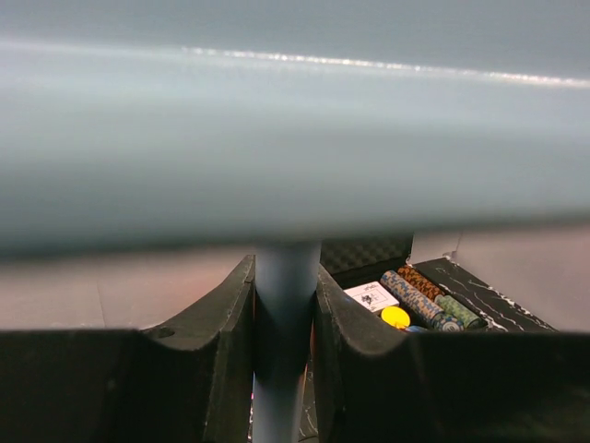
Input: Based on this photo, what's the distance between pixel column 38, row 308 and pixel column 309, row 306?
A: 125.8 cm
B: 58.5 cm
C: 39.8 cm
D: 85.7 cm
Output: B
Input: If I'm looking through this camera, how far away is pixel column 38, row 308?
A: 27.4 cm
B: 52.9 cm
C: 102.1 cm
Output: B
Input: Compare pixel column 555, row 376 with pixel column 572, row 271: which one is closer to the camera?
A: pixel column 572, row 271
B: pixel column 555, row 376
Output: B
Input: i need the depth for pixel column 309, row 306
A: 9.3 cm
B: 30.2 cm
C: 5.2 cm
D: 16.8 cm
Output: A
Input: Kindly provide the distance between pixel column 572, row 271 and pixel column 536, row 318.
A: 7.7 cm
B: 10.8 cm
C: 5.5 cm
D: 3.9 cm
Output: B
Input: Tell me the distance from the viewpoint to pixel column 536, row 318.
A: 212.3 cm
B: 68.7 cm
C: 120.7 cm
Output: B
